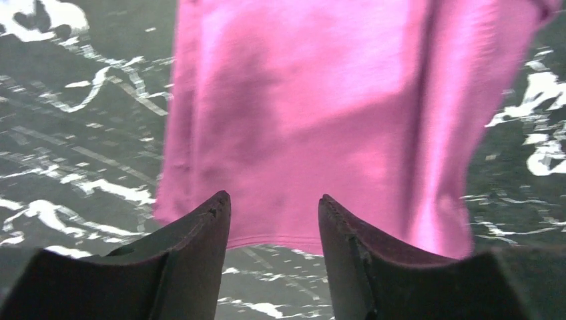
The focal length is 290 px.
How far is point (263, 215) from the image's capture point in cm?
19.6

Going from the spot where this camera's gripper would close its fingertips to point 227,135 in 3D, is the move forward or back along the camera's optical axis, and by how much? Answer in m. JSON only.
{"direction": "forward", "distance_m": 0.024}

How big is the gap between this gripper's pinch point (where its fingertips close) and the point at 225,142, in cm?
4.9

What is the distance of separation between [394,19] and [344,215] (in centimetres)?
11.0

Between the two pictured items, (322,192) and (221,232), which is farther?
(322,192)

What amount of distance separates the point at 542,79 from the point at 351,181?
0.127 m

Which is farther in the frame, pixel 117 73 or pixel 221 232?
pixel 117 73

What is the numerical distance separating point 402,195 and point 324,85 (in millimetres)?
92

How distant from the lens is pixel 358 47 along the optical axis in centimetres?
15.5

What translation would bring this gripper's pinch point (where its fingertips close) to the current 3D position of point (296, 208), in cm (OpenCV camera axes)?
(1.5, 1.3, 4.7)

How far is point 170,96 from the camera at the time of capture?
0.167 metres

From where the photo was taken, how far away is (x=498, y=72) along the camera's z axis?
0.525 feet

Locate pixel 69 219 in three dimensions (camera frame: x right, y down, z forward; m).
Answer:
(-0.146, 0.040, 0.200)

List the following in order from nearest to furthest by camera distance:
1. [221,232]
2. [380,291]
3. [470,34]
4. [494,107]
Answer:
[380,291] < [221,232] < [470,34] < [494,107]

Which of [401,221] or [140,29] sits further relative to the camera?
[401,221]

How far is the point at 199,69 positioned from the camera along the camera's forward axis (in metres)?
0.159

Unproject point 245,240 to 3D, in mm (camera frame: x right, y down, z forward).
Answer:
(-23, 56, 206)

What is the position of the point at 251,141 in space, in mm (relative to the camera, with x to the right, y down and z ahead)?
(-16, -13, 176)

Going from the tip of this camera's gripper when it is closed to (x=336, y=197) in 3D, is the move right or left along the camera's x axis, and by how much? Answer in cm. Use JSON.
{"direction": "right", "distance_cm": 4.2}

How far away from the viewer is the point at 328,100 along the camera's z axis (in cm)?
16.7

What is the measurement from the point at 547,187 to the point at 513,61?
0.342ft

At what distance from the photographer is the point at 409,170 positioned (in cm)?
18.6

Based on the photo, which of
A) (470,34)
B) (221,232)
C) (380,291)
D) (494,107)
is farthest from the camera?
(494,107)

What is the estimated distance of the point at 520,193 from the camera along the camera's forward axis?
20.4cm

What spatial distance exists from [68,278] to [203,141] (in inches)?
5.47

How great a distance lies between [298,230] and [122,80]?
14.6 centimetres

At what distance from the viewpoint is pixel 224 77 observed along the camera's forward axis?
15.9 cm
